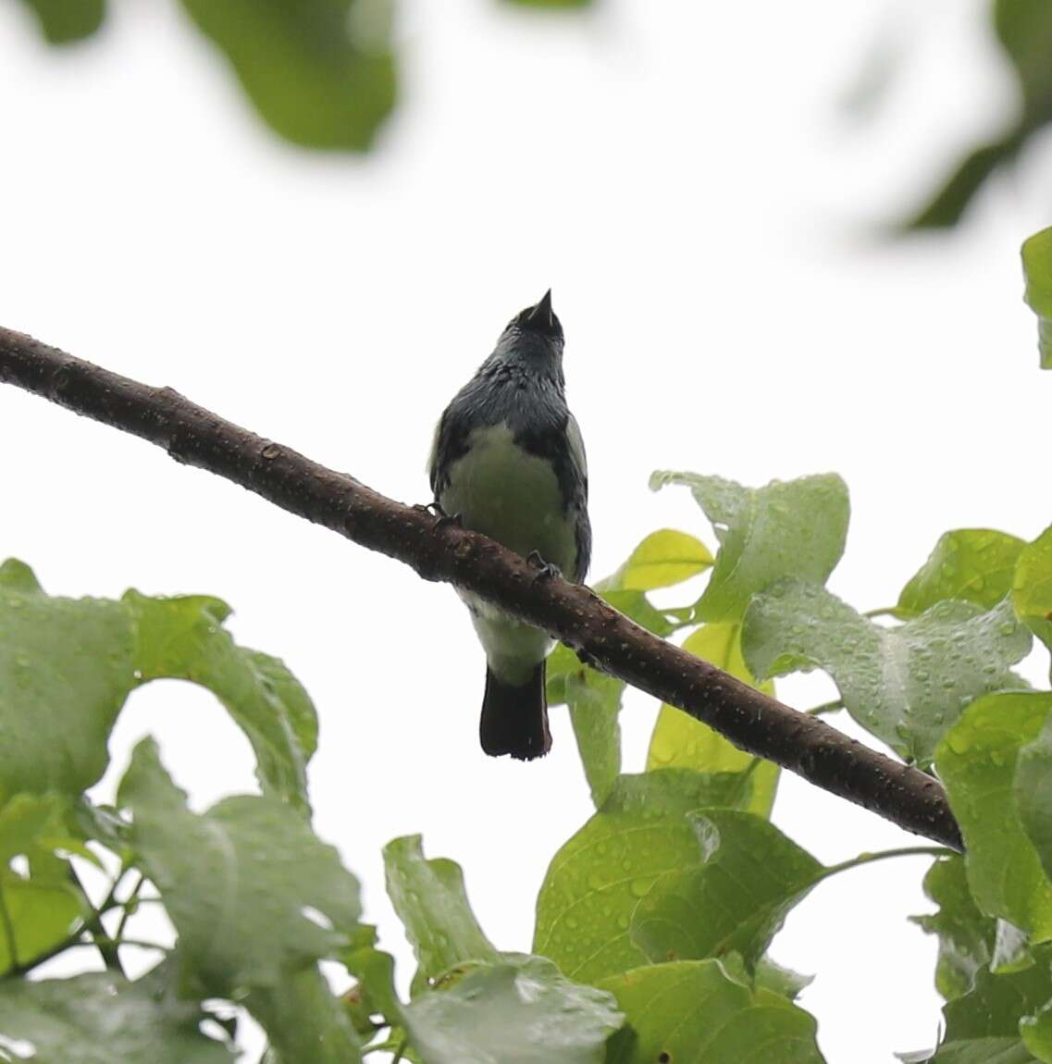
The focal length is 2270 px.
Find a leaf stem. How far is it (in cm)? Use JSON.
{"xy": [889, 855], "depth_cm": 66.4}
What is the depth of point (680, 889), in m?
0.665
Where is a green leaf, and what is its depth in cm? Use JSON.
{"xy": [889, 659], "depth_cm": 65.4}
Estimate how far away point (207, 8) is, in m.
0.462
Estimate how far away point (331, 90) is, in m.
0.464
